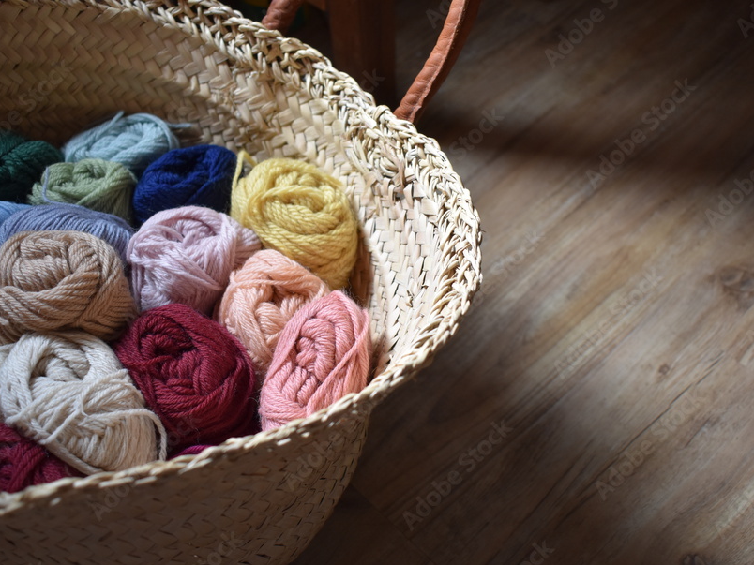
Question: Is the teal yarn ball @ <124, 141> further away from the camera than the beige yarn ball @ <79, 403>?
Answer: Yes

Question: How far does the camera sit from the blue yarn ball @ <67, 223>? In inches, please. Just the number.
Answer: 21.6

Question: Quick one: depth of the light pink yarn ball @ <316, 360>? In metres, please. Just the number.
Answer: 0.510

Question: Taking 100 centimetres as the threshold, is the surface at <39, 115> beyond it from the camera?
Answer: No

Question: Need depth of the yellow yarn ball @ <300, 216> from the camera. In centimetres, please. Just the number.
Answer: 55.8

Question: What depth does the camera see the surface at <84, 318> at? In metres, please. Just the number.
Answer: 0.512

